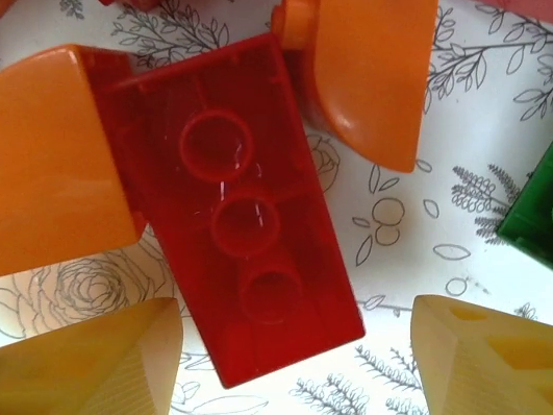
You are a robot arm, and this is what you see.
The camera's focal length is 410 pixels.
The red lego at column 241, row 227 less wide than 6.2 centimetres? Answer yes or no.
yes
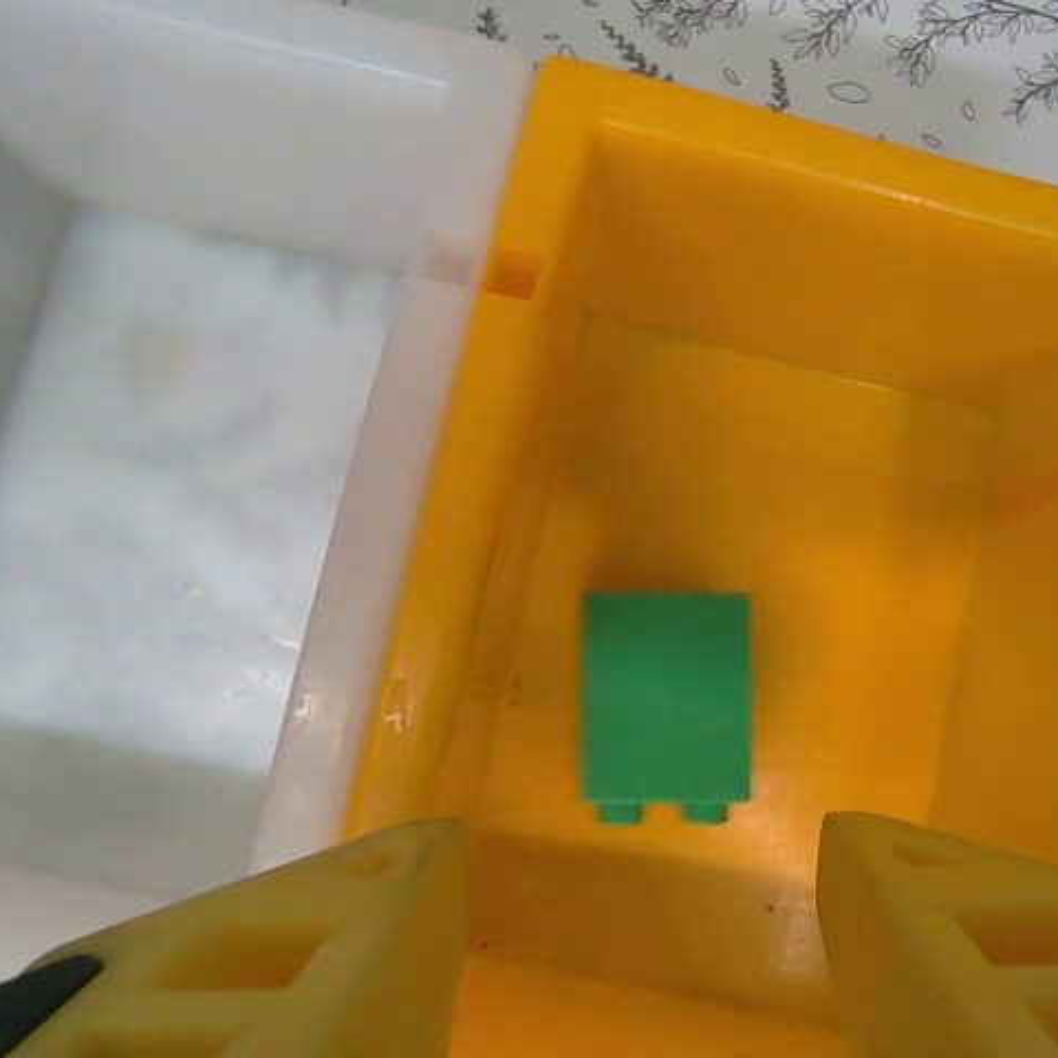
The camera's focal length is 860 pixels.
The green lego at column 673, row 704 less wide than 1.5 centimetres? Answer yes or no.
no
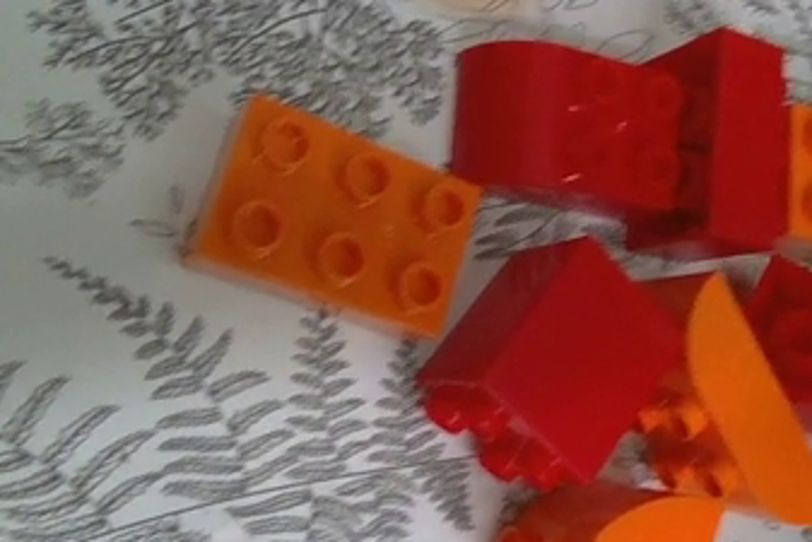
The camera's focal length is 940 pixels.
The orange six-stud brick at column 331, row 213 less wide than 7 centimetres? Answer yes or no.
yes
